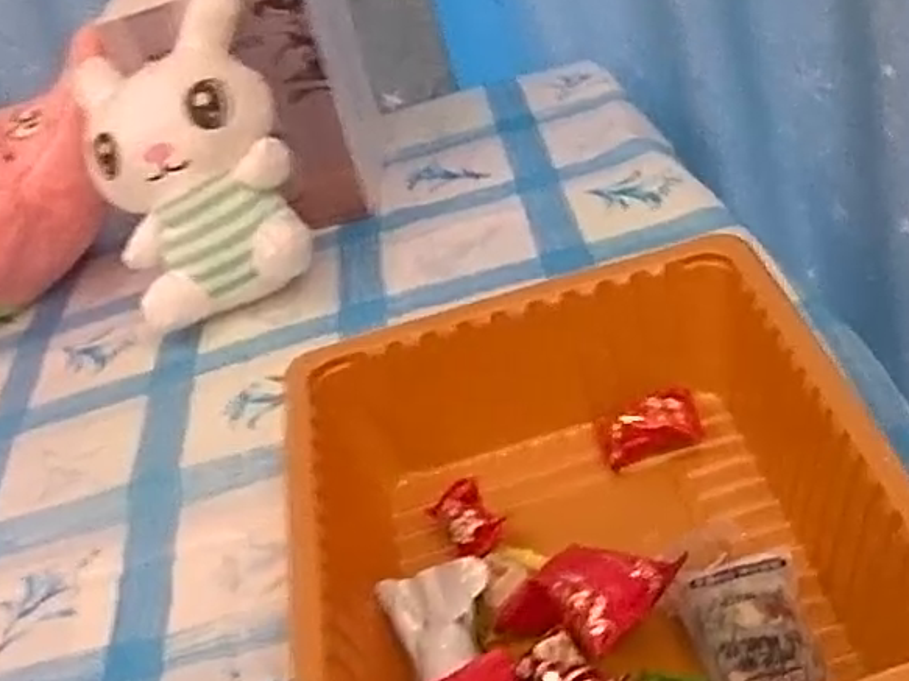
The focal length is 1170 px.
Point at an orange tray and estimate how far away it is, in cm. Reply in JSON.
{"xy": [491, 390], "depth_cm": 53.0}
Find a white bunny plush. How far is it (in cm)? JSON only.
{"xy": [189, 151], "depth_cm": 63.7}
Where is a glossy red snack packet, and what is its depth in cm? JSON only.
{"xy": [605, 588], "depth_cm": 41.7}
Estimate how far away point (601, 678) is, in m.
0.41
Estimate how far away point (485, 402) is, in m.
0.53
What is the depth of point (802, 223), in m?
0.98
